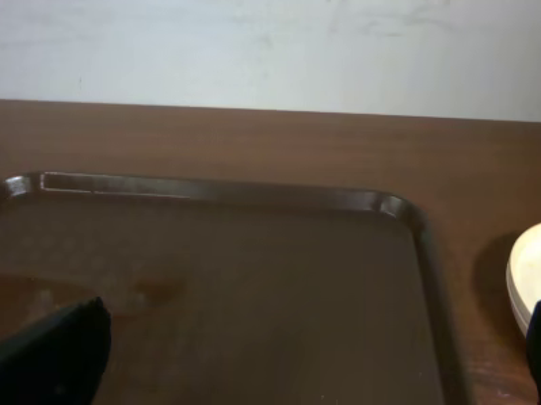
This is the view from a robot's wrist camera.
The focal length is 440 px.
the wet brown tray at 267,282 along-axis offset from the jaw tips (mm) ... 193
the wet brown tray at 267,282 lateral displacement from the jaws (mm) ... 38 to the left
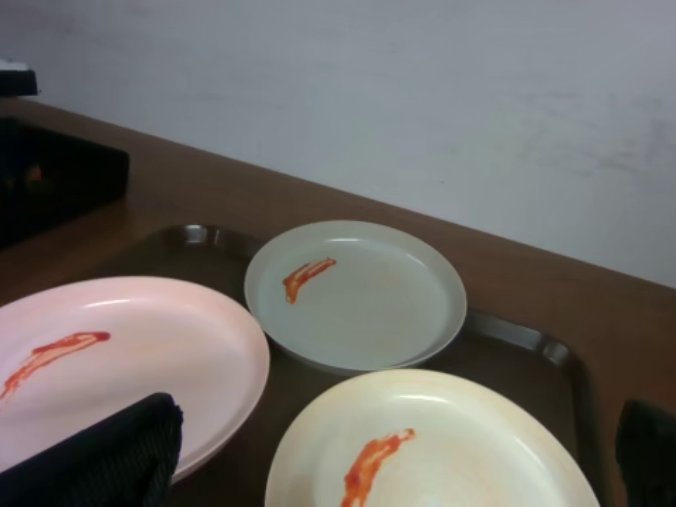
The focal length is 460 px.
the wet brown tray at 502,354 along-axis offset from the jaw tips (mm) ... 256
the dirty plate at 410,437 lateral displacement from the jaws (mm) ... 9 to the right
